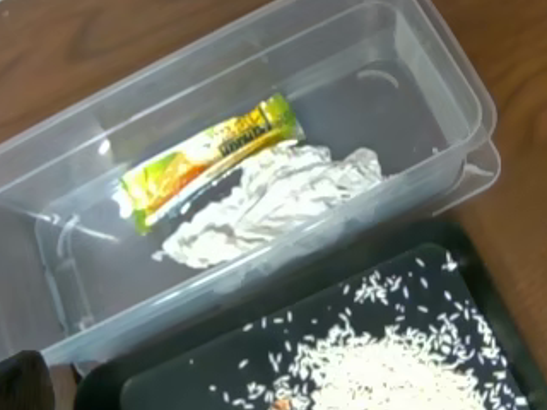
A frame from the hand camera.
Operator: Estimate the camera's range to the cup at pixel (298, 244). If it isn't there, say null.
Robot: null
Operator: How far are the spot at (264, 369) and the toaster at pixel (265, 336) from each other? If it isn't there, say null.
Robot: null
Operator: Quick one: depth of the spot at (48, 40)?
Robot: Around 490 mm.
Operator: Looking at this photo, what's the depth of the black tray at pixel (118, 407)? If it isn't there, say null.
Robot: Around 388 mm.
